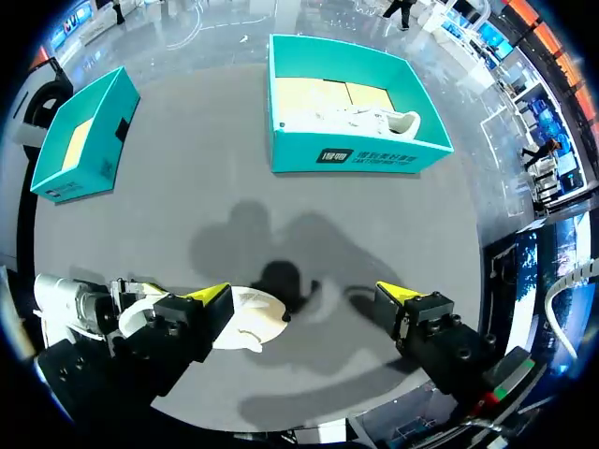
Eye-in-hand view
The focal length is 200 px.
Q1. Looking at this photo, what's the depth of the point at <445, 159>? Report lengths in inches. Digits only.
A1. 19.3

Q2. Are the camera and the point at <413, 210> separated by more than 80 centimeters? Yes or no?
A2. no

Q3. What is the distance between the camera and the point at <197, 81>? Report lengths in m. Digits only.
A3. 0.400

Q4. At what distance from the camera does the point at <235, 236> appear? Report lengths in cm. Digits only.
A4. 34.6

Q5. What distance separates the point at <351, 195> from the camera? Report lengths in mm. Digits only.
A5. 400

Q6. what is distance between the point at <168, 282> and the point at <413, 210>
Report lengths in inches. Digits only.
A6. 21.9

